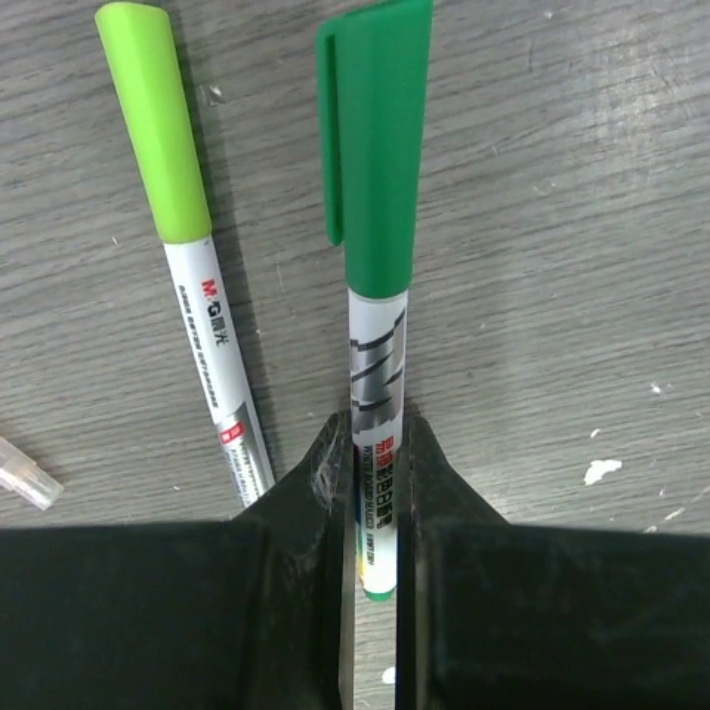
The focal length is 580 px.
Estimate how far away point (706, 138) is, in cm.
11.6
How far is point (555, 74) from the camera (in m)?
0.111
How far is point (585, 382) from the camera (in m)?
0.143
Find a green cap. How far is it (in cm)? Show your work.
Position in the image: (135, 33)
Edge pixels: (127, 129), (186, 112)
Apparent size = √((186 - 127)² + (129 - 112)²) = 61 px
Physical size ≈ 1.1 cm
Depth = focal length · physical size / apparent size = 580 · 1.1 / 61 = 10.5 cm
